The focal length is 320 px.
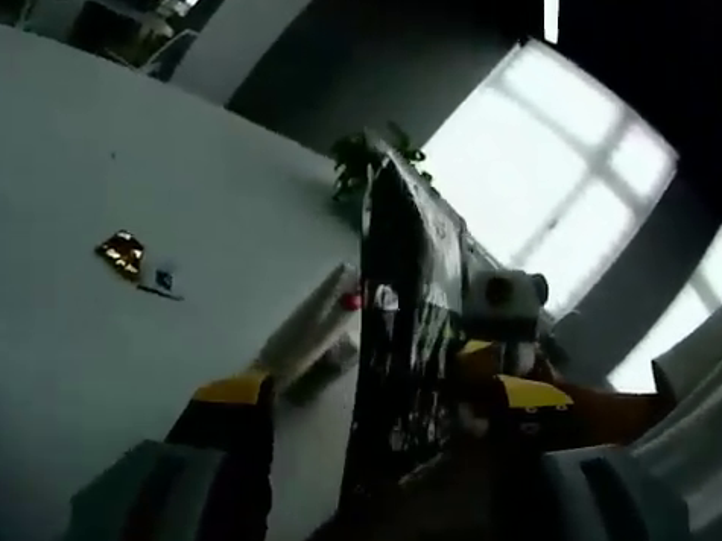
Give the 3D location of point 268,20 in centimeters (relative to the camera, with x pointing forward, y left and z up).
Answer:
(215.1, 88.2, 219.0)

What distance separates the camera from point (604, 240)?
1.916 metres

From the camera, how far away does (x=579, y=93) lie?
1.866m

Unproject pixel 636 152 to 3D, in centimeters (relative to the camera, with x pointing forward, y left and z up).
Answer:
(170.4, -215.3, 86.0)

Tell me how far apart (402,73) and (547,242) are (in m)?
1.896

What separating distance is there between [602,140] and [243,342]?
8.915 ft

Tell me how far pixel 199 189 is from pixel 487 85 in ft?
8.389

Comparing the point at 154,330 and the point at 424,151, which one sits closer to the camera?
the point at 154,330

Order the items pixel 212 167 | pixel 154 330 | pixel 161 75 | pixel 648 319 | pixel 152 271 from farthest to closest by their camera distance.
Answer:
pixel 161 75 → pixel 648 319 → pixel 212 167 → pixel 152 271 → pixel 154 330

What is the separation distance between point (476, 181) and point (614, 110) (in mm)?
1393

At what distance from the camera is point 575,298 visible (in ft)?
6.735

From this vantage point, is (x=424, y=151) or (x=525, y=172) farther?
(x=424, y=151)

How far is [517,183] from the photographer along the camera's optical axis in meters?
2.209

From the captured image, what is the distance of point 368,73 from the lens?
253.8cm

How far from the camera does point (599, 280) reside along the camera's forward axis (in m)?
1.945

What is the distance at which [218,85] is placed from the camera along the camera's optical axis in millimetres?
2424

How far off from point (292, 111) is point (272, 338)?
3014mm

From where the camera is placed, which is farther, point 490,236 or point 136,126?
point 490,236

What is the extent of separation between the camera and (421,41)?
2320 millimetres

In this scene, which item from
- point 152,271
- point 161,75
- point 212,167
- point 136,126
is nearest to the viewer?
point 152,271

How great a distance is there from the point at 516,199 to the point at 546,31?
1403 mm

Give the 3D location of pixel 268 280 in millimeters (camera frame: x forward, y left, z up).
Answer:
(519, 153, -18)

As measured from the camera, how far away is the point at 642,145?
166.3 cm
